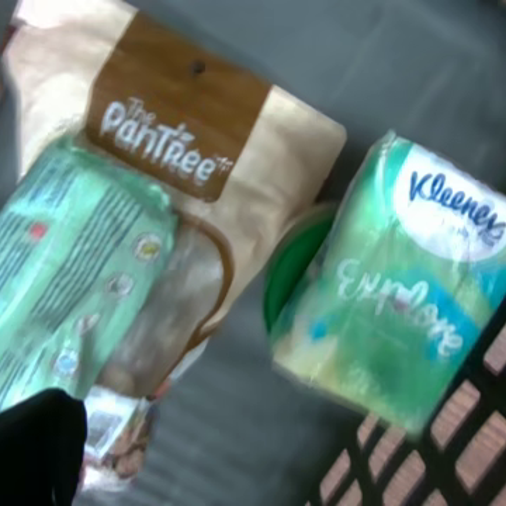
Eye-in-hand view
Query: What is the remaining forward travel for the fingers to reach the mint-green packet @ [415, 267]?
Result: 4.1 cm
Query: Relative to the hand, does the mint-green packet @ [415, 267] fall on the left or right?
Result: right
